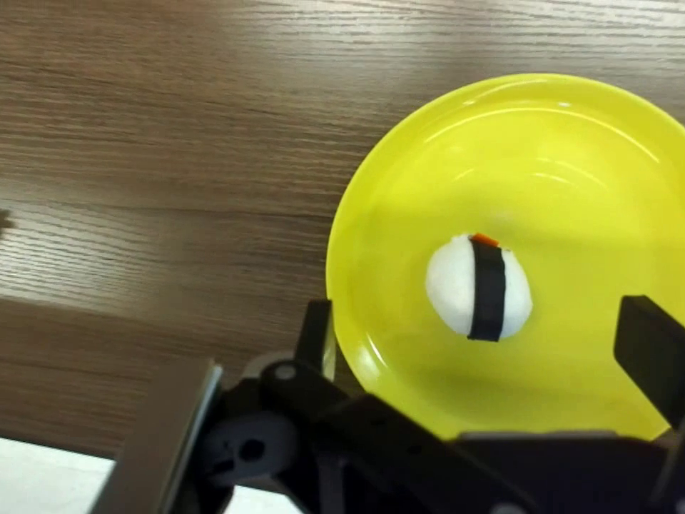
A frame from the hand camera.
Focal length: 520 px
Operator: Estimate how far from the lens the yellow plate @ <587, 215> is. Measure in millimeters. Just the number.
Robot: 238
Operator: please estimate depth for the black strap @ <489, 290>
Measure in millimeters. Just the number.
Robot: 227
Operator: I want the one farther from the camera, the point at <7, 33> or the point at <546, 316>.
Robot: point at <7, 33>
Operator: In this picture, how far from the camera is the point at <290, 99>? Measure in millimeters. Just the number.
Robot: 266
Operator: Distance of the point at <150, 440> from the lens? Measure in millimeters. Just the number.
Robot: 98
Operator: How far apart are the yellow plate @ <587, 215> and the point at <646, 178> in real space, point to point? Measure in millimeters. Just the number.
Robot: 30
